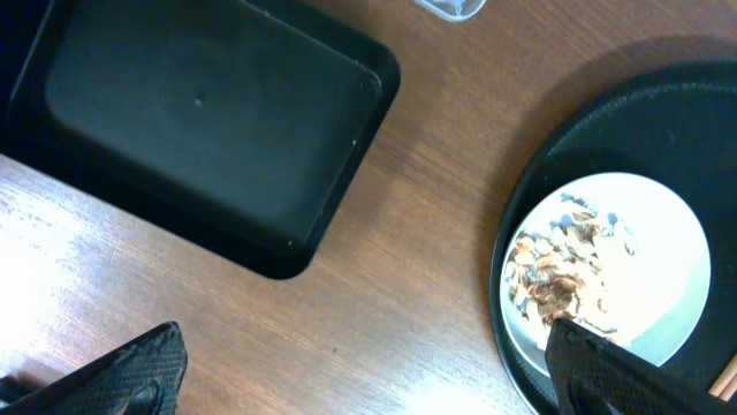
Query: how far the black tray located at (653, 131) from gripper fingers
Tell me briefly.
Result: Right now, the black tray located at (653, 131) is 35.5 centimeters from the gripper tips.
Query: how far the bowl located at (628, 200) from gripper fingers
Tell me briefly.
Result: Right now, the bowl located at (628, 200) is 32.4 centimeters from the gripper tips.
